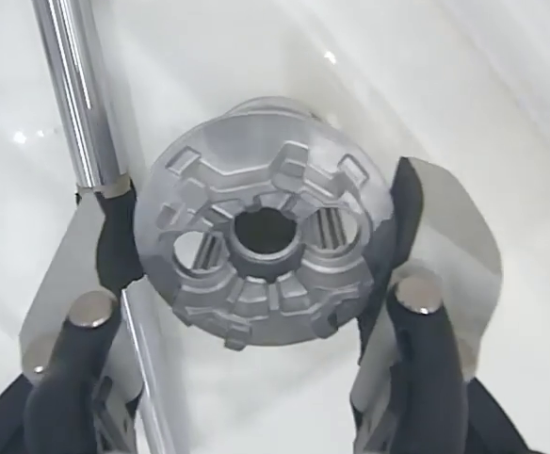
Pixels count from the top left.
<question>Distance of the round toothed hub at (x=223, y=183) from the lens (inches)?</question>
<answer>The camera is separated from the round toothed hub at (x=223, y=183) by 4.0 inches.</answer>
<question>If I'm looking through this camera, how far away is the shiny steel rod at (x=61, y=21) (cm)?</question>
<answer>Seen from the camera, the shiny steel rod at (x=61, y=21) lies at a depth of 13.1 centimeters.</answer>
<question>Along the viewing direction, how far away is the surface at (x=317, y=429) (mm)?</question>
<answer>The surface at (x=317, y=429) lies at roughly 225 millimeters from the camera.</answer>
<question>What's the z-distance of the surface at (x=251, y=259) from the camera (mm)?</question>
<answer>The z-distance from the camera to the surface at (x=251, y=259) is 108 millimeters.</answer>
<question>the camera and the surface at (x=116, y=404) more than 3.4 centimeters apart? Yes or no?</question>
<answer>yes</answer>
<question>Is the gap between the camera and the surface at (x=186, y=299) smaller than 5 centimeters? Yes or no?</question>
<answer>no</answer>
